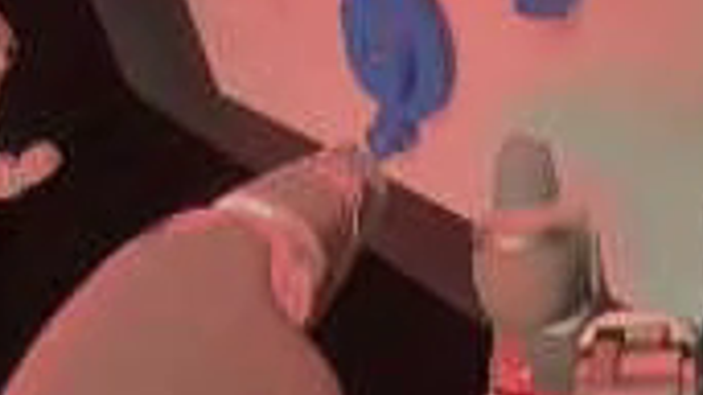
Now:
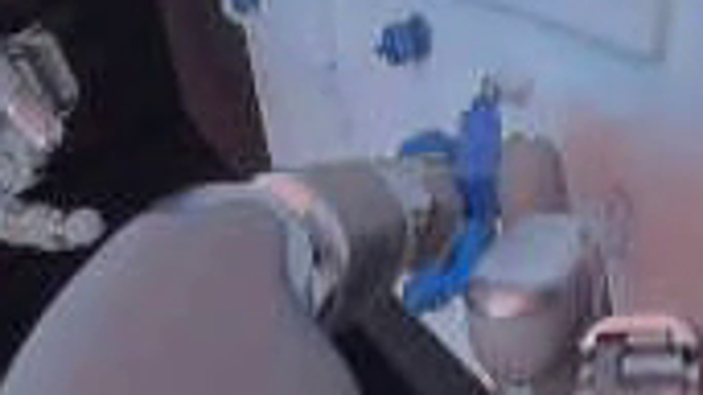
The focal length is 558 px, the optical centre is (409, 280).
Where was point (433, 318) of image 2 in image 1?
[401, 163]
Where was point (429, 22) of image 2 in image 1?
out of view
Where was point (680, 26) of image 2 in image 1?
out of view
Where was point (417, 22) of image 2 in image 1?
out of view
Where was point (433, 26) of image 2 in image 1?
out of view
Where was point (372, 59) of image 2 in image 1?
out of view
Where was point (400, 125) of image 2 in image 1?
out of view
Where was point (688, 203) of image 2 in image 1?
out of view
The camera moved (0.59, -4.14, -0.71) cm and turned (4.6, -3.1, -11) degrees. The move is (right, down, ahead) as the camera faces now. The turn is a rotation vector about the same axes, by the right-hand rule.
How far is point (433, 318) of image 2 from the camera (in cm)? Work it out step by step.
Same point in image 1: (401, 163)
Lens distortion: too large to triangulate
Depth by eye ≈ 30.3 cm
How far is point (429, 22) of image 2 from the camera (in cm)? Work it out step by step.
Same point in image 1: out of view, so can't triangulate
Depth by eye ≈ 21.0 cm
